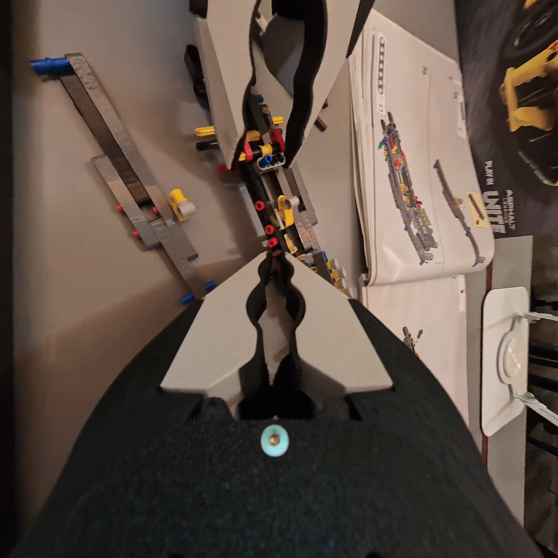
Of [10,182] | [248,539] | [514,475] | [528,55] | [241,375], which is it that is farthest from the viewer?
[514,475]

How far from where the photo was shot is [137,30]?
0.455ft

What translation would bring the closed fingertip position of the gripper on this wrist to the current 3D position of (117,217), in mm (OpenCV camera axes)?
(-93, -20, -16)

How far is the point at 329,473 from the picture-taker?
0.147ft

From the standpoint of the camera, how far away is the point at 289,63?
0.468 feet

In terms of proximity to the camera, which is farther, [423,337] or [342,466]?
[423,337]

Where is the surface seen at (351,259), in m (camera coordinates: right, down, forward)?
(0.069, -0.019, 0.223)

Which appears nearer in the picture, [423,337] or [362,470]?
[362,470]

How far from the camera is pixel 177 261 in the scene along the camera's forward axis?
0.145m

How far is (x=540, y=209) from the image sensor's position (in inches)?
10.72

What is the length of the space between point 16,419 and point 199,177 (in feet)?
0.538

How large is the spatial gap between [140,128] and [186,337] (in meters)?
0.136

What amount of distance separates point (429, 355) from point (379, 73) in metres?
0.310

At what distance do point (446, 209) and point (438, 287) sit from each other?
92 millimetres

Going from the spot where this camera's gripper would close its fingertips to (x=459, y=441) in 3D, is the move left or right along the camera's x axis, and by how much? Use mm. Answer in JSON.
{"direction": "right", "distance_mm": 41}

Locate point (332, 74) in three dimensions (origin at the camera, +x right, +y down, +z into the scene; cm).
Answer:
(3.0, -11.5, 13.2)

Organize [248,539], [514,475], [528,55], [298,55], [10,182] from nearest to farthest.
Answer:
[248,539]
[10,182]
[298,55]
[528,55]
[514,475]

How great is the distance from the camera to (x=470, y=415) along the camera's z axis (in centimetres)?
33.9

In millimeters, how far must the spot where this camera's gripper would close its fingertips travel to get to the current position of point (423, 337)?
225

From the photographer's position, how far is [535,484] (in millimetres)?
2316

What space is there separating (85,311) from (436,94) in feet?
1.334

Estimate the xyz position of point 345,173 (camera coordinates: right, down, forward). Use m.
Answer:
(0.063, -0.099, 0.219)

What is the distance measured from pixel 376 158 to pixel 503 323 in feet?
1.178

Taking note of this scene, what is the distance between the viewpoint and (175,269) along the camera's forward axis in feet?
0.496

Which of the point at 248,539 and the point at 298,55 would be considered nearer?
the point at 248,539

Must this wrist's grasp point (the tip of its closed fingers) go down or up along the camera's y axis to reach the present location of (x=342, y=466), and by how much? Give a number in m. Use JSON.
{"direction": "down", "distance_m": 0.052}

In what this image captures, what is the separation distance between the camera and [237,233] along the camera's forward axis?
0.170m
